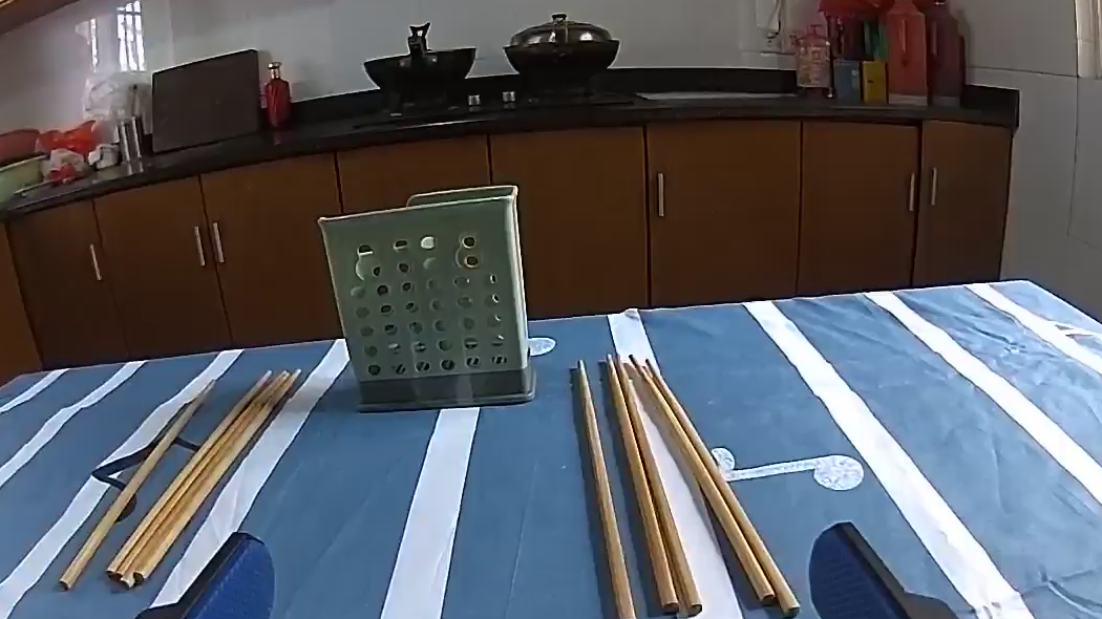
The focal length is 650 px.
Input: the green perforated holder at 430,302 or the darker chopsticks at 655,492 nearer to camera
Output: Looks like the darker chopsticks.
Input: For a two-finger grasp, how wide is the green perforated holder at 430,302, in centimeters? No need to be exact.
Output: My estimate is 13 centimeters.
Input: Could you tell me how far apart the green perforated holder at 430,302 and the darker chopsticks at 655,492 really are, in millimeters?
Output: 194 millimeters
